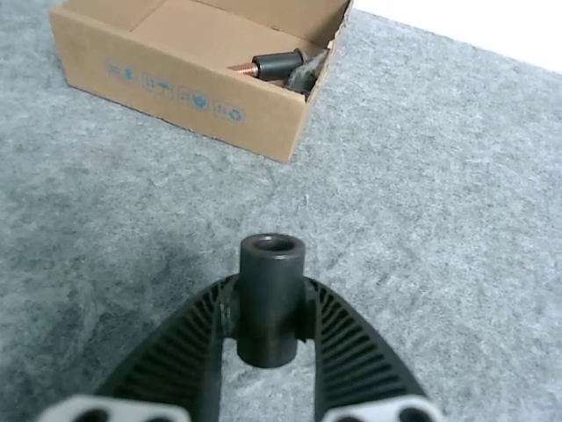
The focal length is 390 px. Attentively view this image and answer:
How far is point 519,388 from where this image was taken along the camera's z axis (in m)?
0.192

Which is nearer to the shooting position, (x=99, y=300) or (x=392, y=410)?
(x=392, y=410)

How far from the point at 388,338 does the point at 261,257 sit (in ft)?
0.369

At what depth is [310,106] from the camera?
0.241m

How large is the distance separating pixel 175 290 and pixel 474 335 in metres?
0.153

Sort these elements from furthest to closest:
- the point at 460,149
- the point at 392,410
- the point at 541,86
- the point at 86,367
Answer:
the point at 541,86
the point at 460,149
the point at 86,367
the point at 392,410

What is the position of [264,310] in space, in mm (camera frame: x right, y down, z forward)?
(-8, 29, 115)

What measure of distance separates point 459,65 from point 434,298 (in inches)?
9.93

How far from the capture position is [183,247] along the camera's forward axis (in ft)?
0.666

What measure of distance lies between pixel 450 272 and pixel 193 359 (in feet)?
0.578

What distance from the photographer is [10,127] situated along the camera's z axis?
22.7 cm

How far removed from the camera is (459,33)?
0.397 metres

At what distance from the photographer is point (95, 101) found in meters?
0.252

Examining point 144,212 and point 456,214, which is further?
point 456,214

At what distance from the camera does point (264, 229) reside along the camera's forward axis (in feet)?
0.716

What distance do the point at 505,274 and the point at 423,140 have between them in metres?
0.111

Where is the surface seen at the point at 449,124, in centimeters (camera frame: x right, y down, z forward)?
(12.3, -6.8, 31.0)

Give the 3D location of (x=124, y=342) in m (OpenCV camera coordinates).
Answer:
(-0.072, 0.056, 0.171)

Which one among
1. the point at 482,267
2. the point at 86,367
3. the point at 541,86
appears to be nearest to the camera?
the point at 86,367

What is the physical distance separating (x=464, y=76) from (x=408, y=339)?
0.874 feet

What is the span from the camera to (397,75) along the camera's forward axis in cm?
33.9

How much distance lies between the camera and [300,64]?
291mm

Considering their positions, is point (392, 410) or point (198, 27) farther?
point (198, 27)
